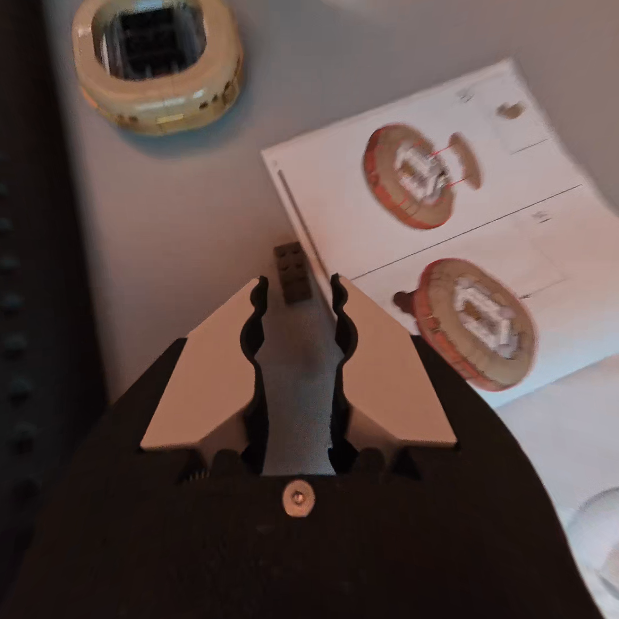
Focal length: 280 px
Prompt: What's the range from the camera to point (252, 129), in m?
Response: About 0.177 m.

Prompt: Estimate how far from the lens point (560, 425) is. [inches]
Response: About 6.0 in.

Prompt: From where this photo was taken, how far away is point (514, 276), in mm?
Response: About 161 mm from the camera.

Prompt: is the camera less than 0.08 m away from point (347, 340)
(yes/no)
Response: no

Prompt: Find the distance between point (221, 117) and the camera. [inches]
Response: It's roughly 7.0 in from the lens.

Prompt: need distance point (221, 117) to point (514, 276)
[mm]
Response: It comes to 204 mm.

